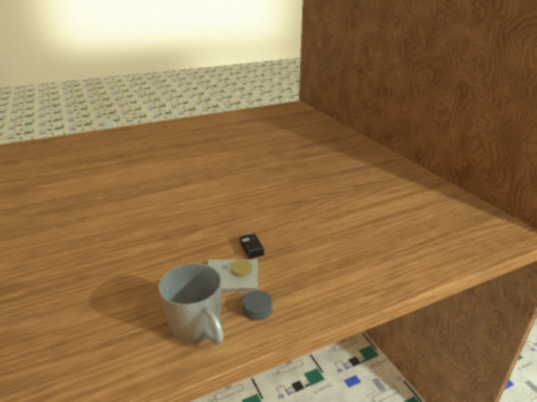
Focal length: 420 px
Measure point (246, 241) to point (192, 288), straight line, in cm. ~16.2 cm
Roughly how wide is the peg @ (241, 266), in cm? ~3.6 cm
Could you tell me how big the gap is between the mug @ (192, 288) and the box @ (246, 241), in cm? ~12.8 cm
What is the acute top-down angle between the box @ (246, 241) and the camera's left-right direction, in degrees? ~69 degrees
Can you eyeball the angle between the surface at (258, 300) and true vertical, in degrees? ~90 degrees
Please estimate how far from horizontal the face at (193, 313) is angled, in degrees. ~87 degrees
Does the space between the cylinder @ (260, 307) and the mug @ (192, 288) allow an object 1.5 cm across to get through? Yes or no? Yes
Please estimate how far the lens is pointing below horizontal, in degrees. ~30 degrees
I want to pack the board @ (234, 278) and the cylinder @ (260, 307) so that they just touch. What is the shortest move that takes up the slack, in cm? ~1.8 cm
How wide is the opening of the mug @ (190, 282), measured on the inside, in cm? ~8.1 cm
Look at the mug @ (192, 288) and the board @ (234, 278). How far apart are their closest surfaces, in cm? ~3.0 cm
